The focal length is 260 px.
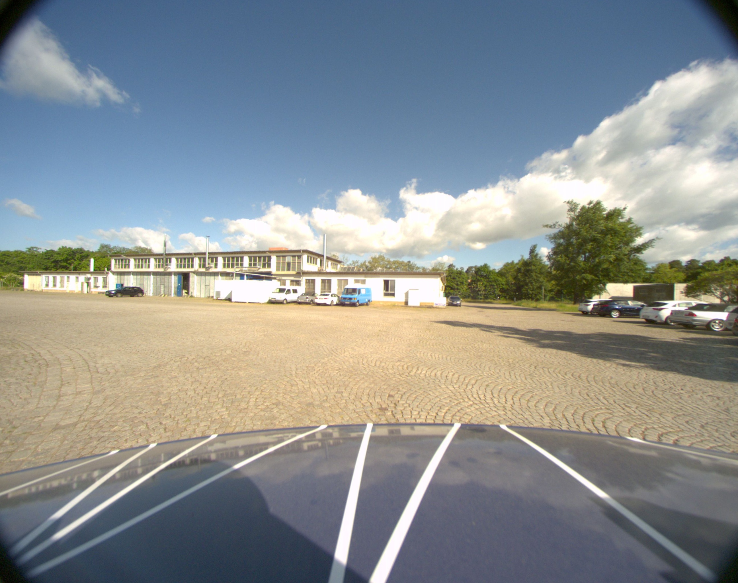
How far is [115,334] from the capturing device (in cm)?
903

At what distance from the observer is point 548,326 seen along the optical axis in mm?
16141

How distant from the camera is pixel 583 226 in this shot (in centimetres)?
2679

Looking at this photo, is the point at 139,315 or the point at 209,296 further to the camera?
the point at 209,296

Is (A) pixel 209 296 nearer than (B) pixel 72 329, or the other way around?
(B) pixel 72 329

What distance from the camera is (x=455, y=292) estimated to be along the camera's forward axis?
76.4 metres

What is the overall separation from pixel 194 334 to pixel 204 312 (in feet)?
31.1

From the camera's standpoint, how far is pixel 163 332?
9.45 metres

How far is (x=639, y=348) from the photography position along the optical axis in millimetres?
9560

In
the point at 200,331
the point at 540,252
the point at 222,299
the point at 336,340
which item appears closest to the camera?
the point at 336,340

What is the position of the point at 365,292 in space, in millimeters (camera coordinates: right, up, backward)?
(-578, 259, -29450)

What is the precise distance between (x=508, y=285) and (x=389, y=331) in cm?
7273

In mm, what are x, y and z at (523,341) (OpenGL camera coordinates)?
(6362, -1954, -10748)

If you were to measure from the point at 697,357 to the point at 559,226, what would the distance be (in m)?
46.3

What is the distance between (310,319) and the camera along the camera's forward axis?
572 inches

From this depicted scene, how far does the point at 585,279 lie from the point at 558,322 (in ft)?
38.3

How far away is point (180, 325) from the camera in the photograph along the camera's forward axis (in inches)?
437

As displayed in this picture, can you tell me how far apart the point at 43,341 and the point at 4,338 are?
178cm

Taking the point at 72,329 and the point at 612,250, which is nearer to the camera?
the point at 72,329

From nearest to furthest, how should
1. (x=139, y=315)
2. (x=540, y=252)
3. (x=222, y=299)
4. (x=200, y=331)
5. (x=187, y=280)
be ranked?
1. (x=200, y=331)
2. (x=139, y=315)
3. (x=222, y=299)
4. (x=187, y=280)
5. (x=540, y=252)

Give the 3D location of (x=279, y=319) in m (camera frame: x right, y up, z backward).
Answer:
(-4.96, -1.37, -14.20)

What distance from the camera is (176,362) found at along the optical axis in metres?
5.74

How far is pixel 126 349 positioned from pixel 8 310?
19.3 meters
